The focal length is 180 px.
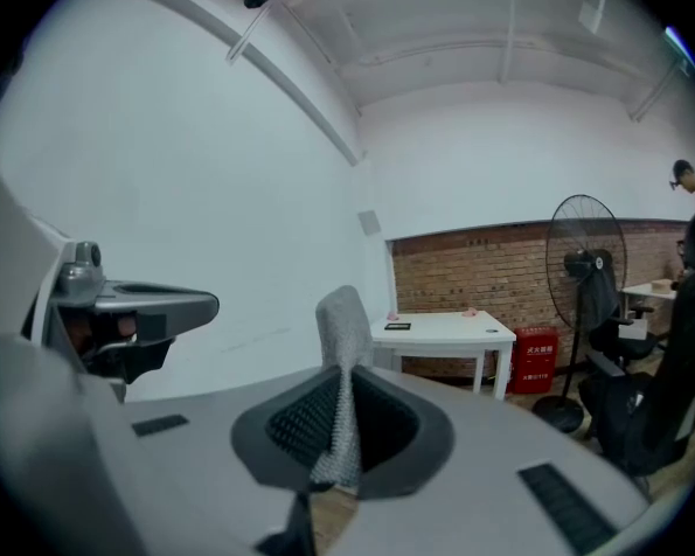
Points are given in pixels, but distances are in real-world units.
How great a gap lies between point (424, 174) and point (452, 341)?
1.363 m

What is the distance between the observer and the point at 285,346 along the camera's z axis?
0.609 m

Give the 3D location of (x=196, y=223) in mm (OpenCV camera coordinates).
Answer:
(-391, -142, 368)

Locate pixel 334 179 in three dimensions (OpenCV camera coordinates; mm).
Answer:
(-88, -682, 1128)

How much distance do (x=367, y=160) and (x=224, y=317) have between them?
1.595 meters

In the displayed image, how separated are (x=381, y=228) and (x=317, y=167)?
29.92 inches

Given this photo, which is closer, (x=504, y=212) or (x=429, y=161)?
(x=504, y=212)

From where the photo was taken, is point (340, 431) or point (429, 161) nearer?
point (340, 431)

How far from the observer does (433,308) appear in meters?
1.473

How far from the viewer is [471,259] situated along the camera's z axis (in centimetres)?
133.9

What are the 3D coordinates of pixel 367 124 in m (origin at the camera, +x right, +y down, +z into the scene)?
(0.216, -1.669, 1.565)

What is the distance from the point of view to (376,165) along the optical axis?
1530mm

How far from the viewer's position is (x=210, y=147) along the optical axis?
1.261 ft

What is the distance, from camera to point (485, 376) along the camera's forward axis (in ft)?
4.059

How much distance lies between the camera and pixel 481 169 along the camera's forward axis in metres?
1.139

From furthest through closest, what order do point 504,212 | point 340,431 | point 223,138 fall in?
point 504,212
point 223,138
point 340,431

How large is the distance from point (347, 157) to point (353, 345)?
1636mm

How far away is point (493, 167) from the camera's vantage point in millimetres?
1093

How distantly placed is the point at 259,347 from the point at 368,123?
2233mm

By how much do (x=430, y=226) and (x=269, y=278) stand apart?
1299 millimetres

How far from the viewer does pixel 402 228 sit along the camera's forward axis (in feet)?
4.768

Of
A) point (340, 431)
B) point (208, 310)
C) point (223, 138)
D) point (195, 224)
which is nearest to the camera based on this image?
point (340, 431)

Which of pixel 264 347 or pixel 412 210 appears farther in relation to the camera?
pixel 412 210
